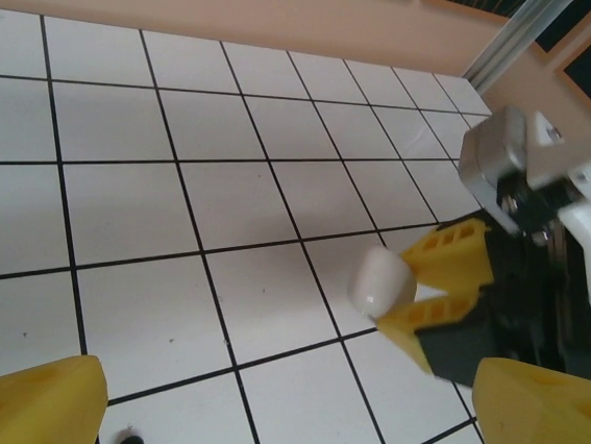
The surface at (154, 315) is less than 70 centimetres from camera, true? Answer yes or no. yes
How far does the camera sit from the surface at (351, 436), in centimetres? 31.5 centimetres
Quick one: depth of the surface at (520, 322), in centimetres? 17.8 centimetres
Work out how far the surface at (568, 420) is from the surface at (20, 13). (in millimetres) 533 millimetres
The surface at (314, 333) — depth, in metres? 0.351 metres
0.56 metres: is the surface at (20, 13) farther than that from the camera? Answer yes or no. no
